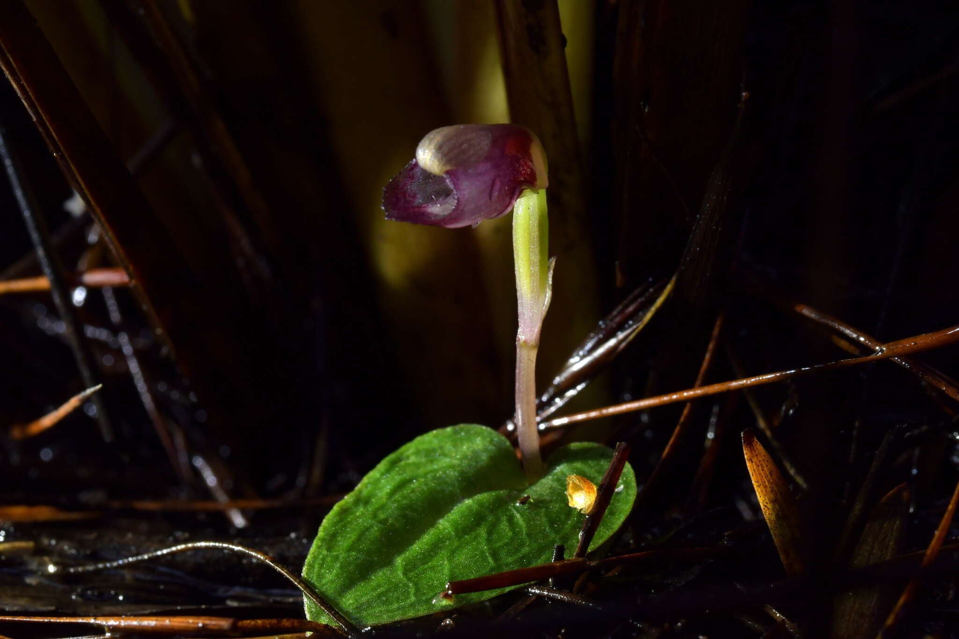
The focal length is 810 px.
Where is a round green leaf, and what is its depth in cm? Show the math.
Position in the image: (450, 522)
Opposite edges: (303, 574), (628, 465)
Size in pixels = √((628 − 303)² + (574 − 465)²) = 343 px
Actual size ≈ 2.6 cm
Depth = focal length × actual size ÷ size in pixels = 810 × 2.6 ÷ 343 = 6.1 cm
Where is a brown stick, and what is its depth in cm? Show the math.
Position in the image: (572, 569)
Opposite edges: (446, 586), (722, 548)
Size in pixels = √((722 − 446)² + (586 − 548)²) = 279 px
Actual size ≈ 2.0 cm
Depth = focal length × actual size ÷ size in pixels = 810 × 2.0 ÷ 279 = 5.8 cm
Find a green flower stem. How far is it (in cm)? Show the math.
Position in the image: (530, 315)
Opposite edges: (527, 476), (530, 192)
Size in pixels = √((530 − 527)² + (476 − 192)²) = 284 px
Actual size ≈ 2.3 cm
Depth = focal length × actual size ÷ size in pixels = 810 × 2.3 ÷ 284 = 6.6 cm
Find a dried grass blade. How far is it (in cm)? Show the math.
Position in the image: (775, 505)
Opposite edges: (748, 430), (802, 574)
Size in pixels = √((802 − 748)² + (574 − 430)²) = 154 px
Actual size ≈ 1.1 cm
Depth = focal length × actual size ÷ size in pixels = 810 × 1.1 ÷ 154 = 5.8 cm
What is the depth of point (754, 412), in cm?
7.2
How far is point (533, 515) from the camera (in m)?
0.063
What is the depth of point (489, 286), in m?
0.085
